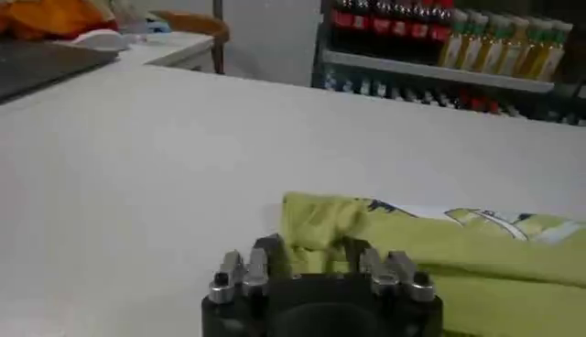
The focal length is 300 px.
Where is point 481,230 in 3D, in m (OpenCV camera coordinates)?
(0.164, 0.051, 0.262)

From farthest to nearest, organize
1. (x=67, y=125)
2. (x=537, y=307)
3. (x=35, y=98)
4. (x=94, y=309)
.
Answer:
1. (x=35, y=98)
2. (x=67, y=125)
3. (x=537, y=307)
4. (x=94, y=309)

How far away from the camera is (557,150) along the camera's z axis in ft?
1.45

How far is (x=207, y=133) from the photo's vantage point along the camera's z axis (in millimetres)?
382

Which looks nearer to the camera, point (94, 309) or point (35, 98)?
point (94, 309)

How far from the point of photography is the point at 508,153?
0.42 metres

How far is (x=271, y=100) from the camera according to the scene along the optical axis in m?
0.50

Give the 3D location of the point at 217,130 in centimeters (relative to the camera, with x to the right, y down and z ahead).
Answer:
(-9.9, -5.4, 38.9)

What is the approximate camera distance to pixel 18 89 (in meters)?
0.41

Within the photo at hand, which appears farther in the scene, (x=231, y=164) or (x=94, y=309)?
(x=231, y=164)

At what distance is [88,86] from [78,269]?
39.1cm

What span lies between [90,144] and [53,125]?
0.237ft

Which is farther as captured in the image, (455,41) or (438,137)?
(455,41)

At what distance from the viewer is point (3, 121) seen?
353mm

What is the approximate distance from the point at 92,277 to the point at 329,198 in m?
0.18

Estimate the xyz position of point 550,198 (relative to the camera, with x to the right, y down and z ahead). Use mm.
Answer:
(284, 29, 332)

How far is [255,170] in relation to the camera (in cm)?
31.9

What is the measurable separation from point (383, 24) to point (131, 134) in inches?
42.63

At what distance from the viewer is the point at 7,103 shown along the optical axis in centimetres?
39.5

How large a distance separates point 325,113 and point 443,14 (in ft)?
3.11

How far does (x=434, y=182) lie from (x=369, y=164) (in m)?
0.07

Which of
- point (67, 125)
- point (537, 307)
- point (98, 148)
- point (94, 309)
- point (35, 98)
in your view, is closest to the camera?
point (94, 309)

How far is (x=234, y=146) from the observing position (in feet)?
1.18
